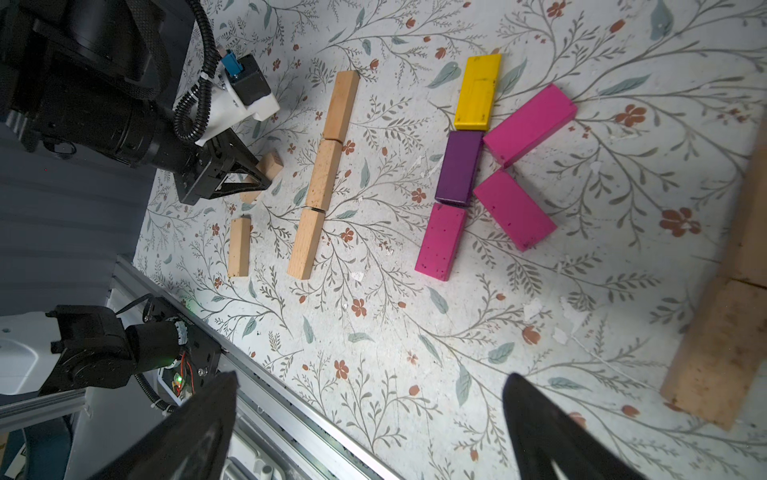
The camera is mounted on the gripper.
If the image were displayed upside down on a monitor, which of the yellow block @ (480, 75) or the angled tan block @ (328, 152) would a viewer see further up the screen?
The angled tan block

If a torch held at the camera lights two identical objects, which ends up lit more weakly, the magenta block @ (549, 109) or the angled tan block @ (328, 152)?
The angled tan block

Would shifting the angled tan block @ (328, 152) to the right, in the camera's view, reduce its clearance from the yellow block @ (480, 75)?
Yes

In image coordinates where x increases rightward, what sign, positive or negative, does the horizontal displacement from the angled tan block @ (328, 152) to the magenta block @ (549, 109) have?
Positive

